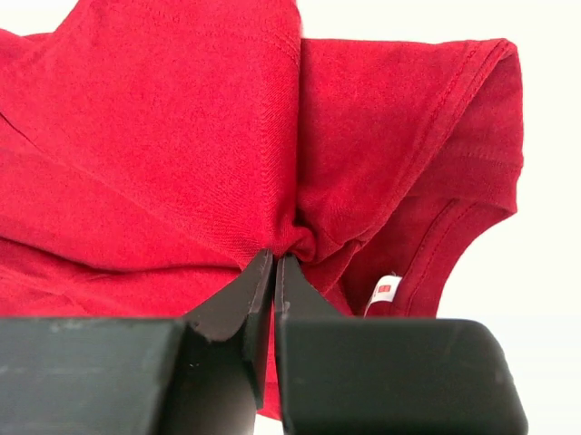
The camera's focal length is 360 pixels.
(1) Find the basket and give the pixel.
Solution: not in frame
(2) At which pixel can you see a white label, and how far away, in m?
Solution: (385,290), 0.216 m
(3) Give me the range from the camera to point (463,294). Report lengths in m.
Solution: 0.201
